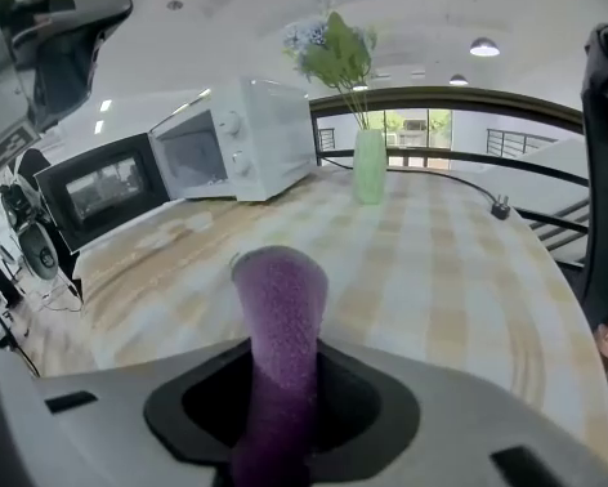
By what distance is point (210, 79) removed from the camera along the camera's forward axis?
315.7 centimetres

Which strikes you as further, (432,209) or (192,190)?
(192,190)

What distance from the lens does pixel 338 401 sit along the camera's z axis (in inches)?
2.87

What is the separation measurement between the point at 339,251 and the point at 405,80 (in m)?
6.701

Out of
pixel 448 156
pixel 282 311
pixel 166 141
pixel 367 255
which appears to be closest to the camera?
pixel 282 311

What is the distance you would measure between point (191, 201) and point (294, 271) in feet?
1.882

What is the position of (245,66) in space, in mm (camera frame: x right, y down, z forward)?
(-1293, -4225, 3476)

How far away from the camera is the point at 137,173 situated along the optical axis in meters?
0.442

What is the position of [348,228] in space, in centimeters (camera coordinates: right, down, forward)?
(6.2, -2.1, 26.7)

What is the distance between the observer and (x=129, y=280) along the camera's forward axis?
21.0 cm

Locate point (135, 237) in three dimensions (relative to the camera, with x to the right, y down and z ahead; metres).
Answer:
(-0.384, -0.013, 0.350)

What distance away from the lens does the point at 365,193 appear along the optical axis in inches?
12.76

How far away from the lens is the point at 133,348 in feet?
0.396

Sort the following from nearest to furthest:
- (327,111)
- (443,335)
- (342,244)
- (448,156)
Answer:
(443,335)
(342,244)
(448,156)
(327,111)

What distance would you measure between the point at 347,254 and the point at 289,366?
6.02 inches

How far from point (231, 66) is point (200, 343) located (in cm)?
540.3

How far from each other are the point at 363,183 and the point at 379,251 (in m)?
0.152

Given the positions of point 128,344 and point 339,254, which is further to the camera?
point 339,254

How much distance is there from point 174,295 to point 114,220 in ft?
1.595

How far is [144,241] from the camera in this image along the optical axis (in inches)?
12.71

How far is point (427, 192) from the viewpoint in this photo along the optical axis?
14.31 inches

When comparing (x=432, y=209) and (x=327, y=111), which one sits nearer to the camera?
(x=432, y=209)

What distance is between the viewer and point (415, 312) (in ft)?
0.453
